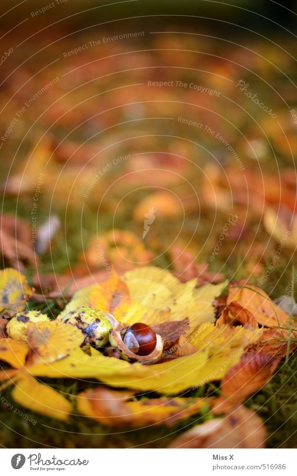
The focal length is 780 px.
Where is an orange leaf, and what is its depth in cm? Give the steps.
Pixel: (135, 410)
Opposite edges: (77, 404), (198, 412)
Apparent size = sqrt((198 - 77)^2 + (412 - 404)^2) = 121 px
Real size: about 10.0 cm
Depth = focal length * real size / apparent size = 780 * 10.0 / 121 = 64.5 cm
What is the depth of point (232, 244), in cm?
88.2
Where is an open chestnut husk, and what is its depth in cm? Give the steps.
Pixel: (137, 342)
Opposite edges: (109, 333), (162, 350)
Apparent size = sqrt((162 - 109)^2 + (350 - 333)^2) = 56 px
Real size: about 4.7 cm
Depth = focal length * real size / apparent size = 780 * 4.7 / 56 = 65.5 cm
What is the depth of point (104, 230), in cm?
91.3
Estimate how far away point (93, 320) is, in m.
0.678
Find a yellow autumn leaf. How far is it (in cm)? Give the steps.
Pixel: (156, 372)
Opposite edges: (33, 374), (256, 338)
Apparent size = sqrt((256 - 33)^2 + (374 - 338)^2) = 226 px
Real size: about 18.8 cm
Depth = focal length * real size / apparent size = 780 * 18.8 / 226 = 64.9 cm
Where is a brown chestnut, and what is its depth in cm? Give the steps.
Pixel: (140, 338)
Opposite edges: (127, 328), (153, 350)
Apparent size = sqrt((153 - 127)^2 + (350 - 328)^2) = 34 px
Real size: about 2.9 cm
Depth = focal length * real size / apparent size = 780 * 2.9 / 34 = 66.5 cm
